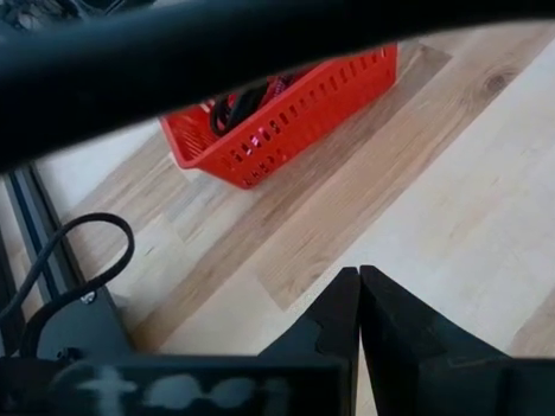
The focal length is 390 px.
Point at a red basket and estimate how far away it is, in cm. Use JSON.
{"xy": [241, 158], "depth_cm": 23.5}
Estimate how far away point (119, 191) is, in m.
0.311
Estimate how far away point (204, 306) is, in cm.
23.6
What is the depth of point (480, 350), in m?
0.061
